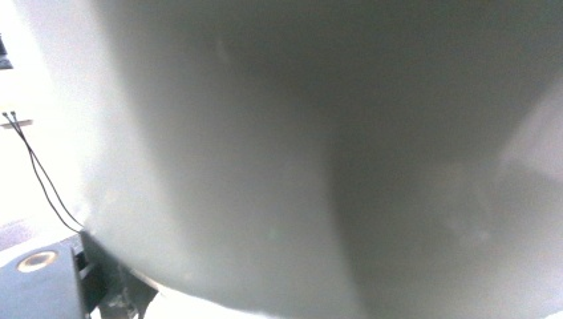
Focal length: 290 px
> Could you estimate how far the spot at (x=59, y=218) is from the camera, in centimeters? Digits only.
137.4
